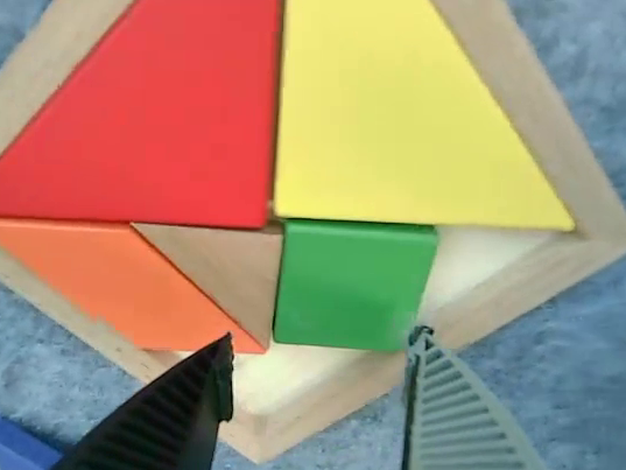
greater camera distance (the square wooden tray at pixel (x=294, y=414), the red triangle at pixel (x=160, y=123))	the square wooden tray
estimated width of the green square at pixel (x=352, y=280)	0.04 m
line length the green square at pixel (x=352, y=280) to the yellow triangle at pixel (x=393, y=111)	0.04 m
